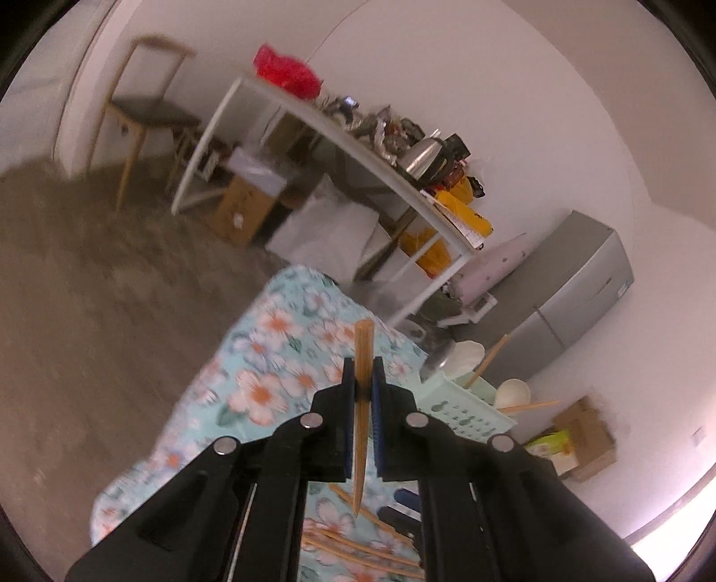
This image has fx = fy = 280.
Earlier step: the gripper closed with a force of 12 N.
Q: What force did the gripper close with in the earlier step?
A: The gripper closed with a force of 12 N.
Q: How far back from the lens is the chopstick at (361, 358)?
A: around 4.2 in
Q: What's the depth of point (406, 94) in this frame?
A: around 63.3 in
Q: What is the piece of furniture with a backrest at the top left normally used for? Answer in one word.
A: Sitting
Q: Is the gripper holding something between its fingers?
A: Yes, a thin wooden stick.
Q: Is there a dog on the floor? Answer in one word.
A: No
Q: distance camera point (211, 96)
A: around 45.3 in
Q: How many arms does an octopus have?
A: An octopus has eight arms.
